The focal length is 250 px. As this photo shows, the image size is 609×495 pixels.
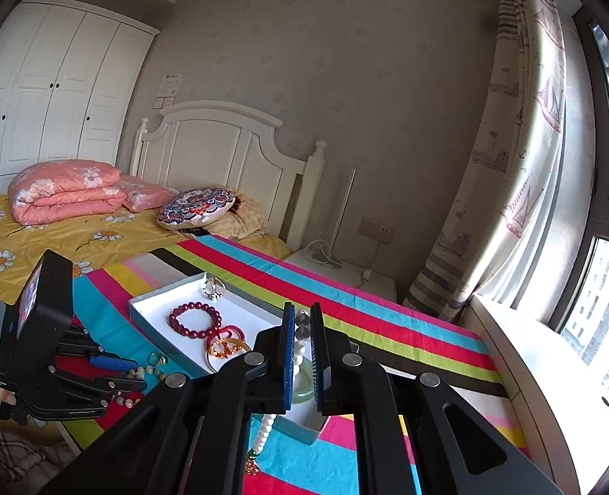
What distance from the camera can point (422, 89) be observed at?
94.9 cm

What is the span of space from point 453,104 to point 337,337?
1.32 m

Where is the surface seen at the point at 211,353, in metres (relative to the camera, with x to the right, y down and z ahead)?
(-0.115, 0.130, 0.275)

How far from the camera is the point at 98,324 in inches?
9.49

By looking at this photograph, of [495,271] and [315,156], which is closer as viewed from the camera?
[495,271]

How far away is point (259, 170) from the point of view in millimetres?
1260

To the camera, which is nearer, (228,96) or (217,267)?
(217,267)

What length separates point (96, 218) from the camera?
2.871ft

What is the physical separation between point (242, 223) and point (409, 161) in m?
0.84

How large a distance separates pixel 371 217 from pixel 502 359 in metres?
0.89

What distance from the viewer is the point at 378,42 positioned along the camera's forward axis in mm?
948

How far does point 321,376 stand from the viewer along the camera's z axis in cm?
6.9

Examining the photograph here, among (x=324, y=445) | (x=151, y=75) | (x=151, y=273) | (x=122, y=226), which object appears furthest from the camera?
(x=151, y=75)

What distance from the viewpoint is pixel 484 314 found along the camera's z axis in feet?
1.73

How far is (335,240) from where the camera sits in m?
1.23

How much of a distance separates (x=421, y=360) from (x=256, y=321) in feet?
0.96

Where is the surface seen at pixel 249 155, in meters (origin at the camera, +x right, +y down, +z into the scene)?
(-0.291, -0.494, 1.260)

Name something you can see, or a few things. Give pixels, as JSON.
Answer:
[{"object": "bed", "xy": [35, 233]}]
